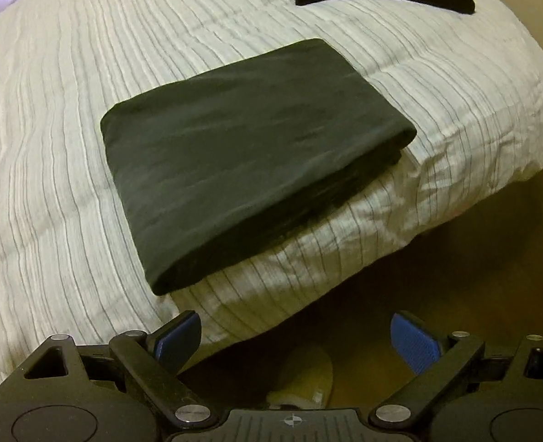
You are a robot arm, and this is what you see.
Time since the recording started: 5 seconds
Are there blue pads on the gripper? Yes, there are.
I'm checking: the bed at column 42, row 99 further than 9 inches from the camera? Write 1 for yes and 0 for no. 1
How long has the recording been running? It has been running for 5 seconds.
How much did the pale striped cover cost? I can't tell its price from the photo.
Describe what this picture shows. A dark folded piece of fabric lies on a pale, striped, quilted cover above a brown floor, with a black gripper with blue pads at the bottom of the view.
